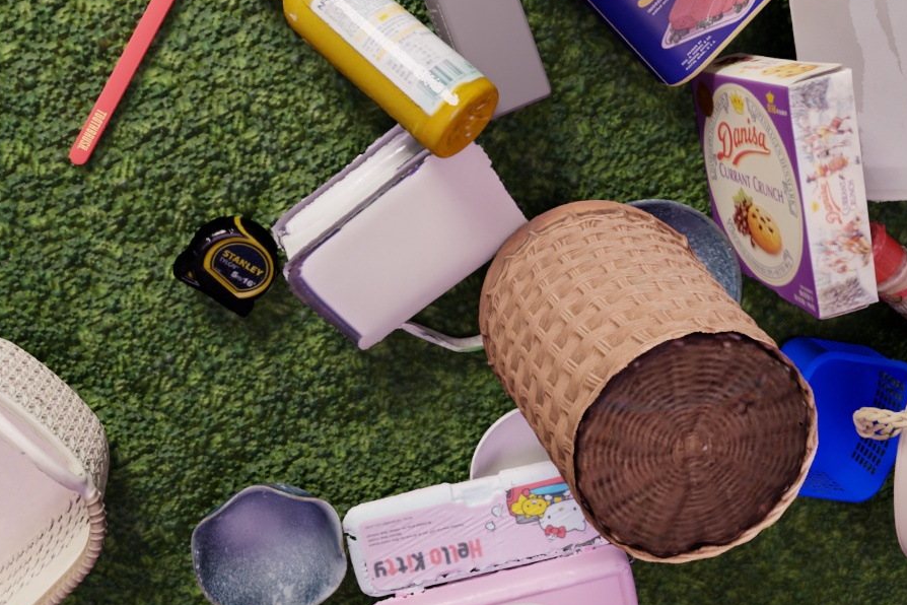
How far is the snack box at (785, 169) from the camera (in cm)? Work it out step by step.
Endpoints: (771, 57), (806, 311)
True span ≈ 16.6 cm
Span in the image = √((806 − 771)² + (311 − 57)²) = 256 px
Focal length ≈ 930 px
Depth = focal length × true span / span in the image = 930 × 16.6 / 256 = 60.3 cm
